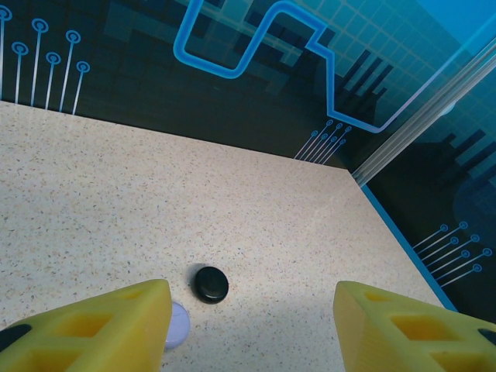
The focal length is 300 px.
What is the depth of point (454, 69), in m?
0.720
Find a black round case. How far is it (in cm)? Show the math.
Position in the image: (210, 284)
Edge pixels: (194, 275), (226, 295)
Size in the image = sqrt((226 - 194)^2 + (295 - 275)^2) = 38 px
Physical size: about 4.8 cm
Depth = focal length * physical size / size in the image = 300 * 4.8 / 38 = 37.9 cm
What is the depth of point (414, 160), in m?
0.821
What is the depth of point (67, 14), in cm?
38.2
